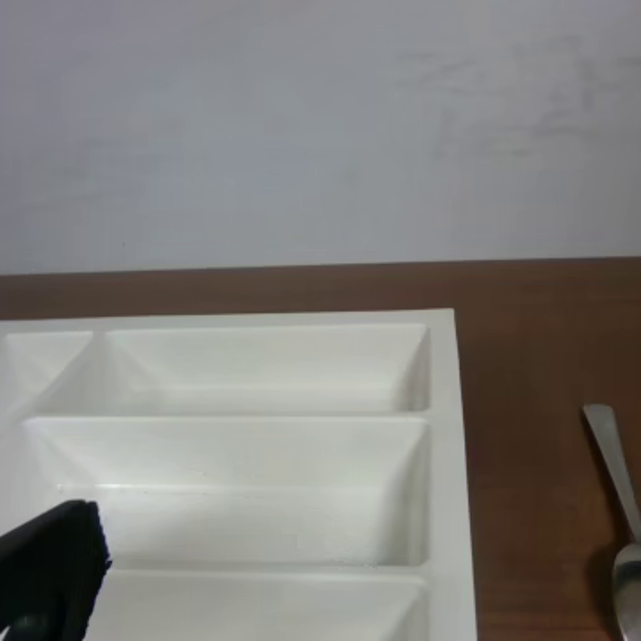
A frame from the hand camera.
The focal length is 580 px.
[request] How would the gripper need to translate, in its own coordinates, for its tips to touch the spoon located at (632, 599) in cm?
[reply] Approximately 11.9 cm to the right, 15.6 cm down and 11.5 cm forward.
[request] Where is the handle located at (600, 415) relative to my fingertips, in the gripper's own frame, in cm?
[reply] The TCP reaches the handle located at (600, 415) after a tool-frame translation of 14.8 cm to the right, 14.4 cm down and 24.7 cm forward.
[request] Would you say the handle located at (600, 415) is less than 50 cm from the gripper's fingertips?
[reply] Yep
